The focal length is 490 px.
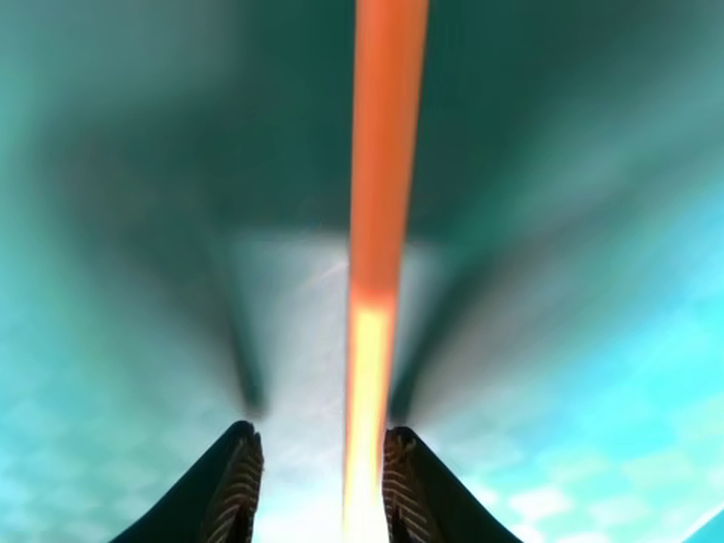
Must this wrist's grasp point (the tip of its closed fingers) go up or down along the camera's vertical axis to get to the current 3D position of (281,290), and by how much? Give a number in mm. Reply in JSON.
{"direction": "up", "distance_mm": 31}

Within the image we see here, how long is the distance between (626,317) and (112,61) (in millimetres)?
86

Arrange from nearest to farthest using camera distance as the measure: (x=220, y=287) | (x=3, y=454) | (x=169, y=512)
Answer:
(x=169, y=512)
(x=220, y=287)
(x=3, y=454)

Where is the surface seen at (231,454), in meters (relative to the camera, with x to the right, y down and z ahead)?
(-0.021, 0.029, 0.075)

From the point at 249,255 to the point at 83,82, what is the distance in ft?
0.108

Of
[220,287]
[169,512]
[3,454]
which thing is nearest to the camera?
[169,512]

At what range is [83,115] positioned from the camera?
0.063 metres

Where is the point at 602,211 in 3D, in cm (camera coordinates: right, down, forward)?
(3.4, -0.9, 7.3)

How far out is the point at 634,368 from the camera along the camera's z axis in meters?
0.089

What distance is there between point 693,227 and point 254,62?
65 mm

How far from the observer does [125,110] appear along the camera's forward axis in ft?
0.207

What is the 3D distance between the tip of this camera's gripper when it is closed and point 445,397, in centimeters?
2.6

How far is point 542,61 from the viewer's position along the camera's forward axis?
2.41 inches

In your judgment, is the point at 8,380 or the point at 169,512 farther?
the point at 8,380

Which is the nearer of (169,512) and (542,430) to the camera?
(169,512)

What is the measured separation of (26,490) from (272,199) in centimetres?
11.5

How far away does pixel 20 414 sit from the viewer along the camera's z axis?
10.2 centimetres

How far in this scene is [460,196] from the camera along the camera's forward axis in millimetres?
72

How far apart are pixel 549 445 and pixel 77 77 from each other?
0.105 m

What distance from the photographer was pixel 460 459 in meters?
0.105

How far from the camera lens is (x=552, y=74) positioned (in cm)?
6.2

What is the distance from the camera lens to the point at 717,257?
76 millimetres

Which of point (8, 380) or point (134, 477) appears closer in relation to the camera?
point (8, 380)

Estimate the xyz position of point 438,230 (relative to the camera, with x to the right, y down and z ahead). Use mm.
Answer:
(11, -6, 75)

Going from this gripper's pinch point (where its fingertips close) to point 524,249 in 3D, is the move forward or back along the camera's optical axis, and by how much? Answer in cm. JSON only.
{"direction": "back", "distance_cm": 1.8}

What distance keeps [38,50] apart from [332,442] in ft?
0.274

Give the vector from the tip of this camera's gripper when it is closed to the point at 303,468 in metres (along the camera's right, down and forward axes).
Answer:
(-0.004, 0.009, 0.011)
